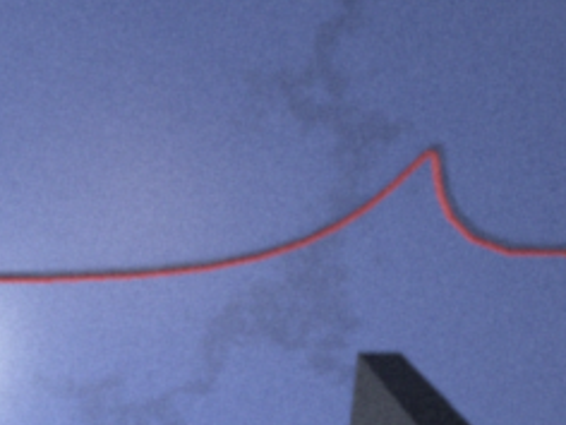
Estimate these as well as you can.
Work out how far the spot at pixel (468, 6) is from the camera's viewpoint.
Roughly 21.9 cm.
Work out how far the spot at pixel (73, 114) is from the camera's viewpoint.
Roughly 19.2 cm.
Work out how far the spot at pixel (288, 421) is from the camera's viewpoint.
Roughly 26.1 cm.
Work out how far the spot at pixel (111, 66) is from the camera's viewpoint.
Roughly 19.1 cm.
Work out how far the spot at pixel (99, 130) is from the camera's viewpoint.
Roughly 19.7 cm.
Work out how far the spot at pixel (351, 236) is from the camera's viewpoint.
Roughly 23.7 cm.
